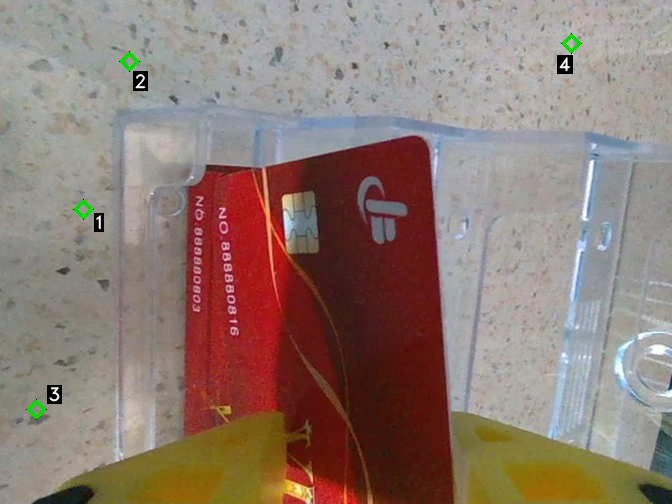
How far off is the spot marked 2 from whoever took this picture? Around 104 millimetres.
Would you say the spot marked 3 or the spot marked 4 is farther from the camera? The spot marked 4.
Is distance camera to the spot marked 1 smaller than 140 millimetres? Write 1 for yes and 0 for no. 1
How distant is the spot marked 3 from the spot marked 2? Around 76 millimetres.
